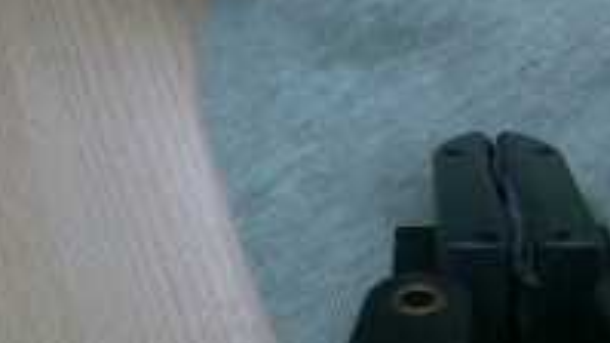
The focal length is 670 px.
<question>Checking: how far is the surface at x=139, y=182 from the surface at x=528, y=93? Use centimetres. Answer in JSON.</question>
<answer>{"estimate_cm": 7.4}</answer>
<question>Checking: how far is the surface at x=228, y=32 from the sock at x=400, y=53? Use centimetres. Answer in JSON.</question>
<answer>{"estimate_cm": 3.8}</answer>
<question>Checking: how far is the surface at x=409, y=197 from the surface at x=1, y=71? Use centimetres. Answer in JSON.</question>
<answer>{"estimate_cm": 9.3}</answer>
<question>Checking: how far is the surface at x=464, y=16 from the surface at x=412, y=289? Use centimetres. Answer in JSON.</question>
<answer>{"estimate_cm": 5.2}</answer>
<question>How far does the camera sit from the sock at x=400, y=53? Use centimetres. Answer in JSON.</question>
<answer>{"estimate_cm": 10.0}</answer>
